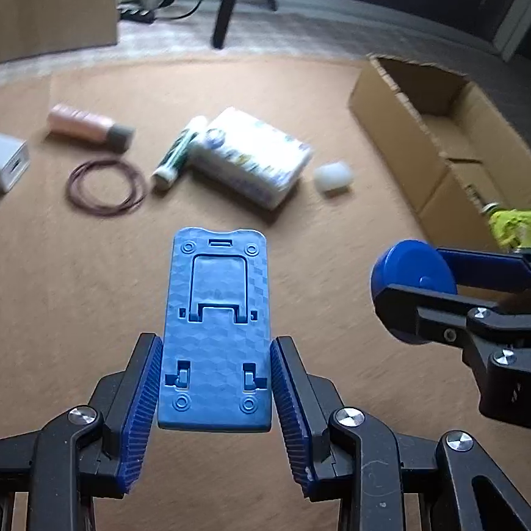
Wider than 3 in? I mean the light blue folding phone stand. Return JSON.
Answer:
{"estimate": false}
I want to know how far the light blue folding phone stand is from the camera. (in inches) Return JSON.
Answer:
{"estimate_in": 5}
